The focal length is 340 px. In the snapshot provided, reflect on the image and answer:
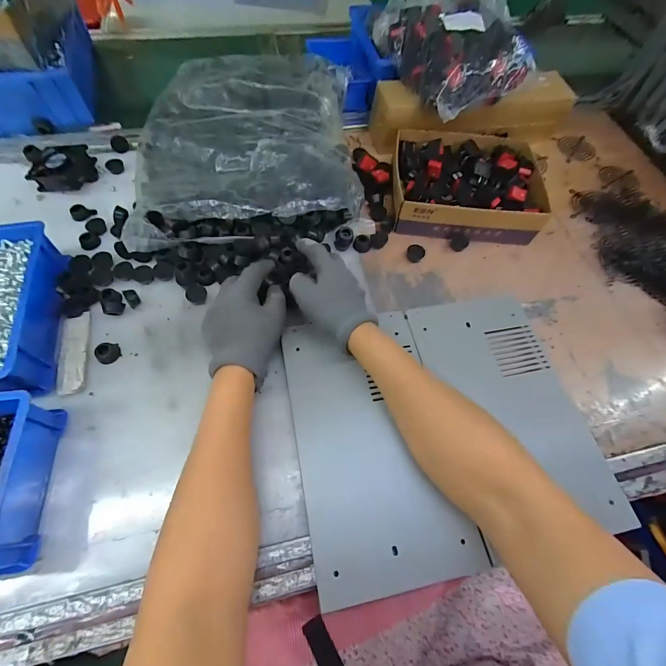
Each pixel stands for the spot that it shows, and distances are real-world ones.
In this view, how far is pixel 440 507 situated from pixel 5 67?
0.787 metres

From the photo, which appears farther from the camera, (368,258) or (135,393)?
(368,258)

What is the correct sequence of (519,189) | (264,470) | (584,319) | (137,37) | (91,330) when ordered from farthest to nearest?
(137,37) → (519,189) → (584,319) → (91,330) → (264,470)

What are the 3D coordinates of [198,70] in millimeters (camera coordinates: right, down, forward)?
(-223, -435, 569)

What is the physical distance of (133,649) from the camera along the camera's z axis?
0.228m

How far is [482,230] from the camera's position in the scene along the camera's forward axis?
1.576 ft

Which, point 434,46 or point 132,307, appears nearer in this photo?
point 132,307

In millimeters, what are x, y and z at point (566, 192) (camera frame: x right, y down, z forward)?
(369, -222, 543)

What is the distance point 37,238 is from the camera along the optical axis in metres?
0.389

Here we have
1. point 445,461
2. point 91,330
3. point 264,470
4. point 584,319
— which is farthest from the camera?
point 584,319

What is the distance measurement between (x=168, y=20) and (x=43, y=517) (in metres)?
0.932

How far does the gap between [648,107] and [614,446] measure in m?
0.600

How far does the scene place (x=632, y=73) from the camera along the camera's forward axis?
0.610 m

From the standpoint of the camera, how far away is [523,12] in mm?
766

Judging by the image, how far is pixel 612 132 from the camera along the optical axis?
0.612 meters

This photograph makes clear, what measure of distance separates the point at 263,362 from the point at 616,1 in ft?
4.132

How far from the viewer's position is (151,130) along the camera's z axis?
20.08 inches

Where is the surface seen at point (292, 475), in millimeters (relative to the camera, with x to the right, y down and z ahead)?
(-41, 144, 347)

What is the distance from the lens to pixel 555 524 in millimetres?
248

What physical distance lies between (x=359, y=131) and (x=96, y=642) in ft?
2.358

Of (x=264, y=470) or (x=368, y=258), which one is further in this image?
(x=368, y=258)

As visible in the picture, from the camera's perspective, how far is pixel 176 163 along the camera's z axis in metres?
0.486

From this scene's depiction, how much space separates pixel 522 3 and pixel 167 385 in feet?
3.477
